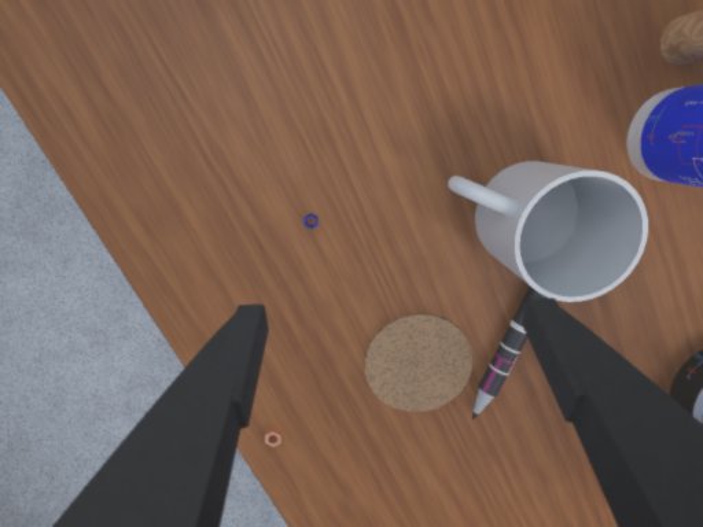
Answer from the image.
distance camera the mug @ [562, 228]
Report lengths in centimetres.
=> 33.8
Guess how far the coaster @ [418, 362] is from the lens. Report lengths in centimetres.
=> 36.5
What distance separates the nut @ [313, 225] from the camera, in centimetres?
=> 33.0
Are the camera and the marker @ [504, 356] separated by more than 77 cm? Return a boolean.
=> false
